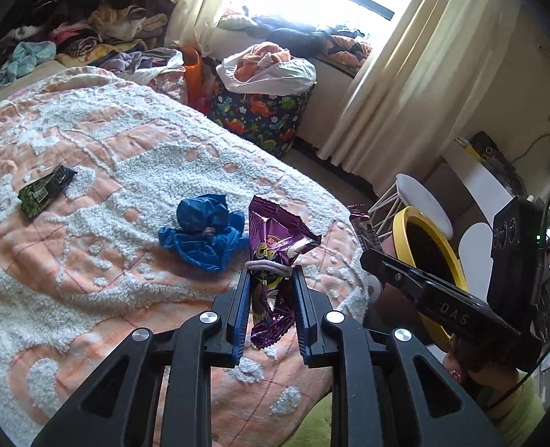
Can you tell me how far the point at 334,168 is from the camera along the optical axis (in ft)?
4.60

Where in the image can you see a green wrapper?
[46, 189]

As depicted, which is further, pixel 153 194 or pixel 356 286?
pixel 356 286

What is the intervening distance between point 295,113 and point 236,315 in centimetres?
112.9

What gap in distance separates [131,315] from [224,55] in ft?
5.52

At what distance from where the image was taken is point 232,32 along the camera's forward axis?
109.4 centimetres

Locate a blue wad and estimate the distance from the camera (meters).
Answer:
(204, 233), 0.181 meters

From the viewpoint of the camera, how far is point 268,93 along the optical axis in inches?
34.92

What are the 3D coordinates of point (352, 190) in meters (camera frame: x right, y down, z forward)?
(0.519, -0.222, 1.420)

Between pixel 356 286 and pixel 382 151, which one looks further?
pixel 382 151

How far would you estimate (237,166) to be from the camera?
0.944 ft

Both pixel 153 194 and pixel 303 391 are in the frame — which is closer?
pixel 303 391

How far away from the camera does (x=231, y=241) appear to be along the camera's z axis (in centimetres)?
18.0

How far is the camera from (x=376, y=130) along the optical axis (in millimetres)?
1089

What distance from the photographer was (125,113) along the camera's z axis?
25.7 cm

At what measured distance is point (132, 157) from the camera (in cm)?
21.4

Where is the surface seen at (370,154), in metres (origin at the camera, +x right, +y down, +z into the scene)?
(0.579, -0.411, 1.215)

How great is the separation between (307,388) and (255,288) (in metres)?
0.11

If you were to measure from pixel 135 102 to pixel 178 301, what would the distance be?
1.139 feet
